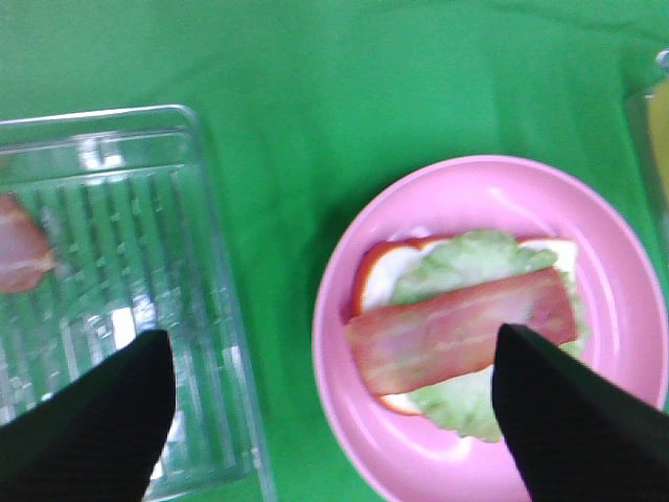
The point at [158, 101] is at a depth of 27.8 cm.
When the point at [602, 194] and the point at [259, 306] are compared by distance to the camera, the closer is the point at [259, 306].
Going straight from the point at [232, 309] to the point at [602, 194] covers 24.7 cm.
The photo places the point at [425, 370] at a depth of 26.7 cm.
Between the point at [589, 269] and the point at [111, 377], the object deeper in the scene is the point at [589, 269].
